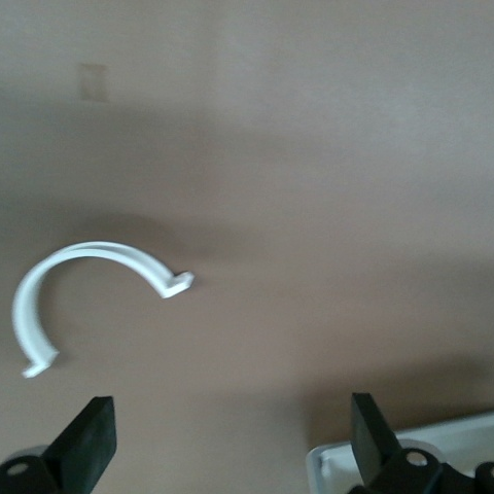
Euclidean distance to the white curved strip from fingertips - 319 millimetres
